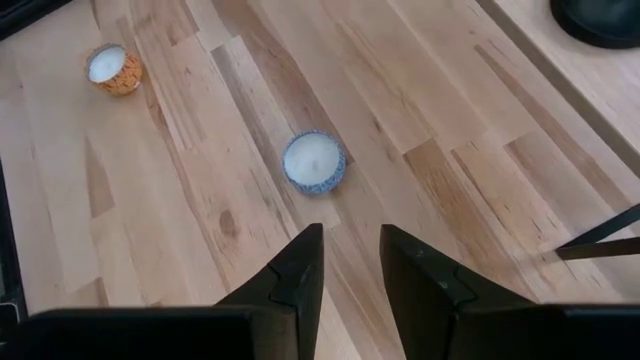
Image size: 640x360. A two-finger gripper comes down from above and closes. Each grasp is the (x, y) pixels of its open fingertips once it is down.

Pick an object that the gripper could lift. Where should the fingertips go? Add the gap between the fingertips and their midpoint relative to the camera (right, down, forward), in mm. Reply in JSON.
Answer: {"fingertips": [[283, 188], [350, 147]], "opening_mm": 83, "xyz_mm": [-10, -13, 344]}

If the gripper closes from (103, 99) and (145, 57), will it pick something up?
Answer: Yes

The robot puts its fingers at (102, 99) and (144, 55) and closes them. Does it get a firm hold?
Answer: Yes

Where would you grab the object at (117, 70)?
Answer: [[100, 98], [141, 52]]

